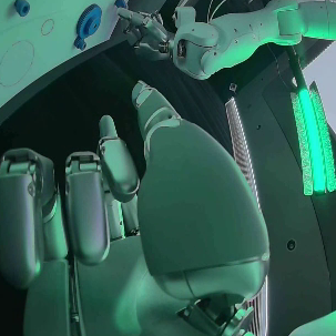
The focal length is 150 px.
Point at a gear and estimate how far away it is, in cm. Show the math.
Position in the image: (91, 20)
Edge pixels: (81, 38), (97, 5)
Size in the image = √((97 − 81)² + (38 − 5)²) = 37 px
True size ≈ 6.0 cm
Depth = focal length × true size ÷ size in the image = 150 × 6.0 ÷ 37 = 24.3 cm
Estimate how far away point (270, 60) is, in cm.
215.3
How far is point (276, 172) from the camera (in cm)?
130.3
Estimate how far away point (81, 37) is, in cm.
24.7
